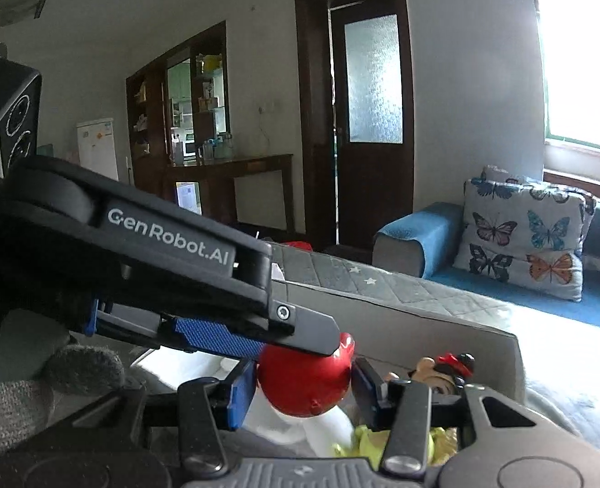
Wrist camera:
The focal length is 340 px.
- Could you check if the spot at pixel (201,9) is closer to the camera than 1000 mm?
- no
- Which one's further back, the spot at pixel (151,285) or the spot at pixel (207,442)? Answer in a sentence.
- In terms of distance to the camera, between the spot at pixel (151,285) and the spot at pixel (207,442) the larger belongs to the spot at pixel (151,285).
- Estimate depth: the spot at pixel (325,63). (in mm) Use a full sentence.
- The distance from the camera to the spot at pixel (325,63) comes out to 2334 mm.
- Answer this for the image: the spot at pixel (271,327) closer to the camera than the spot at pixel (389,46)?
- yes
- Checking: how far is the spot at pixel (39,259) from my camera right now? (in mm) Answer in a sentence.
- The distance between the lens and the spot at pixel (39,259) is 78 mm.
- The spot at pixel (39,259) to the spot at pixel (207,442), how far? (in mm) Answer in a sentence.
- From the spot at pixel (39,259) to the spot at pixel (207,442) it is 71 mm.
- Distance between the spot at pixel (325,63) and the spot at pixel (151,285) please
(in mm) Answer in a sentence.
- The spot at pixel (325,63) and the spot at pixel (151,285) are 2657 mm apart.
